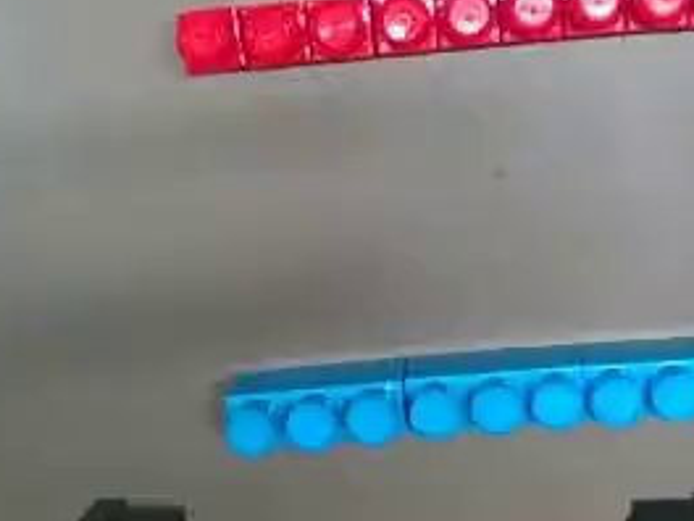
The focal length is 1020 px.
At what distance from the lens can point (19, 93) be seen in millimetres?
563

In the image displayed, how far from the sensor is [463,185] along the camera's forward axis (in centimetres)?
54.7

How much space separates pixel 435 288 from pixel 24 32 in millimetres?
257

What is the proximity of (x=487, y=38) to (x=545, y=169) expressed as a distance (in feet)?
0.288

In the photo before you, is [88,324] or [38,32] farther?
[88,324]

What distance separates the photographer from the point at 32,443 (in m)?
0.610

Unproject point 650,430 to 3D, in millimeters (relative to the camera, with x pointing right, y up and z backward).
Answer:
(173, -96, -568)

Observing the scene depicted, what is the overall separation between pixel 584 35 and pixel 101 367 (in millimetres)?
323

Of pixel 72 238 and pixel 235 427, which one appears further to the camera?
pixel 72 238

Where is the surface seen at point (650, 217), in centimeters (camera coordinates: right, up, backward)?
(16.6, 2.4, -54.0)

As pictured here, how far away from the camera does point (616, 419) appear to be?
1.691 ft

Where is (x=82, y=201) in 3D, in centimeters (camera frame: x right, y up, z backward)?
(-14.1, 3.3, -57.3)

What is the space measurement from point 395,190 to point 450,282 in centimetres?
5.9

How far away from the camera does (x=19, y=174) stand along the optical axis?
1.882ft

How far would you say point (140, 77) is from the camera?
55.4 centimetres

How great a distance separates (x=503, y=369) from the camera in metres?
0.536

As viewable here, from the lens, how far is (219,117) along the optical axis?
554 mm

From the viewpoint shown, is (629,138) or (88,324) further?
(88,324)

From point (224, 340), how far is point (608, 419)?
0.706ft

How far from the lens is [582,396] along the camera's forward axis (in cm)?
52.2

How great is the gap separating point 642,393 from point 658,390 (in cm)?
1.2
